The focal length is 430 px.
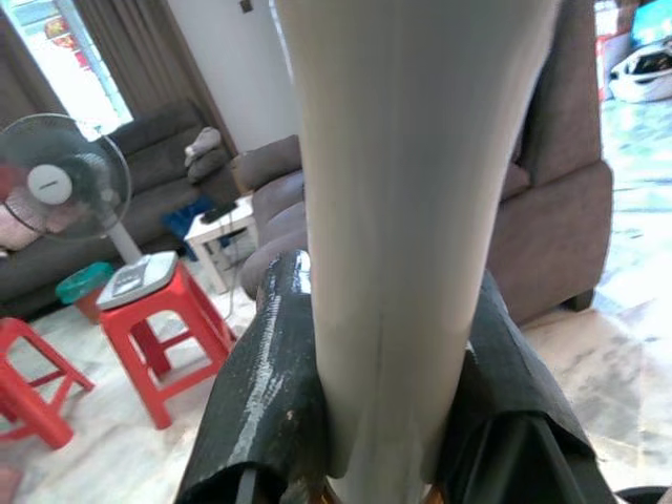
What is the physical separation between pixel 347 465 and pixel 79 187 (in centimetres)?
122.3

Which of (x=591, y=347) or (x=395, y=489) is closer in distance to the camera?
(x=395, y=489)

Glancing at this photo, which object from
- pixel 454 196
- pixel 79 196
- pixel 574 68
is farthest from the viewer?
pixel 79 196

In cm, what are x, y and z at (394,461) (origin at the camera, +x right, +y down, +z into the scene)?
(0.8, 3.2, 6.3)

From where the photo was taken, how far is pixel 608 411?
2.925ft

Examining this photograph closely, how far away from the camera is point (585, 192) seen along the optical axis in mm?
924

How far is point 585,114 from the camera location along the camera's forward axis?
87.9 cm

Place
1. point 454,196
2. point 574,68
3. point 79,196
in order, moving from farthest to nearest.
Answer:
point 79,196, point 574,68, point 454,196

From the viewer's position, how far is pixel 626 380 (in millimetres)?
930

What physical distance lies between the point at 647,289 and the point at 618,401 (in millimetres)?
384

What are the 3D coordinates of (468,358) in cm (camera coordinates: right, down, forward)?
(1.9, 1.6, 6.3)

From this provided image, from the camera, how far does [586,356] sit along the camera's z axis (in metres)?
1.011

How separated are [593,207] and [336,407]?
3.462ft

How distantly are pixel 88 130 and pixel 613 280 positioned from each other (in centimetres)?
146.1

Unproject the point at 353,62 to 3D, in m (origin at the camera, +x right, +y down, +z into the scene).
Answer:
(0.002, -0.024, 0.054)

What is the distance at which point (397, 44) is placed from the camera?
0.165 ft

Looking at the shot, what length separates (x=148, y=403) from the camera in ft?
4.049

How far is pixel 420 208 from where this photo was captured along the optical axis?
6.1 centimetres

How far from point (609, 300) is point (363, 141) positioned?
4.270 feet

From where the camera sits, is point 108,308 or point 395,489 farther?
point 108,308

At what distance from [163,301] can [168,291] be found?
0.033 m

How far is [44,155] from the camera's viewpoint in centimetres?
102.7

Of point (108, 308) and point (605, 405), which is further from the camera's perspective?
point (108, 308)
